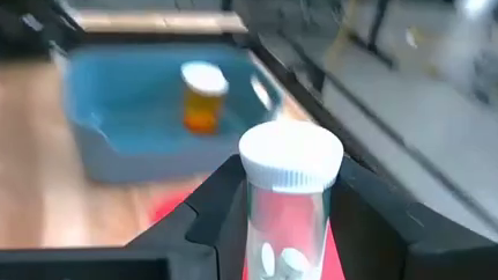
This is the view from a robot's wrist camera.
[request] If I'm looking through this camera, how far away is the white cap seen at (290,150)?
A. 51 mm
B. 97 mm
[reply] B. 97 mm
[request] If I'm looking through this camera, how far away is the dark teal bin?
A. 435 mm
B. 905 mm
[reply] A. 435 mm
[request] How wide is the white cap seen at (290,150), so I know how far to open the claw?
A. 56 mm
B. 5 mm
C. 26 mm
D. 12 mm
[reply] C. 26 mm
